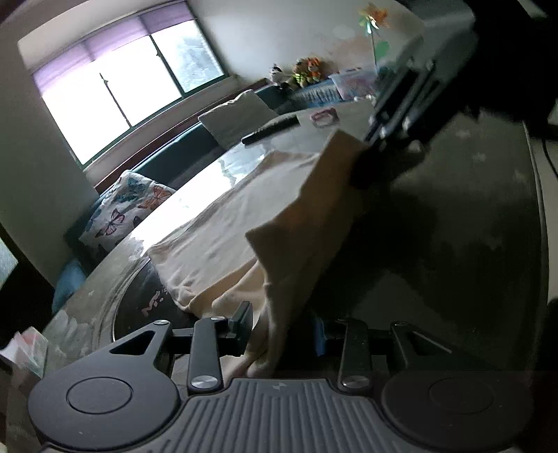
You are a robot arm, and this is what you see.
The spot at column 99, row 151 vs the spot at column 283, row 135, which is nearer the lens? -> The spot at column 283, row 135.
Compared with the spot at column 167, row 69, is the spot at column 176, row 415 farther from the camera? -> No.
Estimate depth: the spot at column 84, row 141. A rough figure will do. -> 184 cm.
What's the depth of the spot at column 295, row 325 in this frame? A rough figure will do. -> 18 cm.
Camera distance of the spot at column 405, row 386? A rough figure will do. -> 5 cm.
